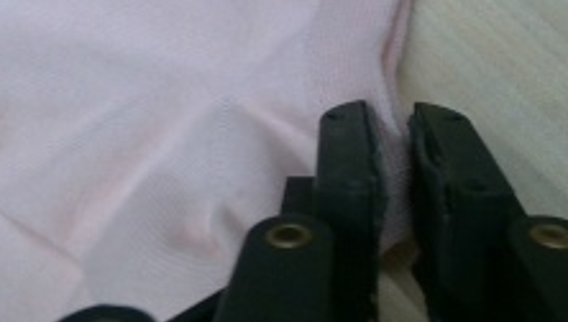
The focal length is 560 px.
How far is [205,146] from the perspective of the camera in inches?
4.00

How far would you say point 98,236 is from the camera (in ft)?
0.339

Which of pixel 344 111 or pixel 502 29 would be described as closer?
pixel 344 111

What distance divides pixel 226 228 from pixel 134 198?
0.060 ft

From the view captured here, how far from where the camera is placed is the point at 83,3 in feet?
0.402

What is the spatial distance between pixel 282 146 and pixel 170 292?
0.031 metres

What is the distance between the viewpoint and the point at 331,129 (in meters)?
0.089

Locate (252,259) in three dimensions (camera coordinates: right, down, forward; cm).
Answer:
(-0.4, 1.2, 6.8)

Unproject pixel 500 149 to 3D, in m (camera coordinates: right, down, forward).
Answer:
(0.044, -0.002, 0.110)

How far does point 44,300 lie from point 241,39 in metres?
0.059

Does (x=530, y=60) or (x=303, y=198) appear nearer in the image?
(x=303, y=198)

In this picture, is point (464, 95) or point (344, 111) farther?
point (464, 95)

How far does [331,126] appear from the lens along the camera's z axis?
8.9cm

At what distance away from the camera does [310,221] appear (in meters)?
0.074

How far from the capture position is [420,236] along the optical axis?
0.086 metres

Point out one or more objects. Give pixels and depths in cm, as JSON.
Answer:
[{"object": "cloth", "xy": [60, 65], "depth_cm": 11.8}]

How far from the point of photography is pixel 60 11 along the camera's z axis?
0.406 feet

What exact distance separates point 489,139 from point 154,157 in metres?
0.066
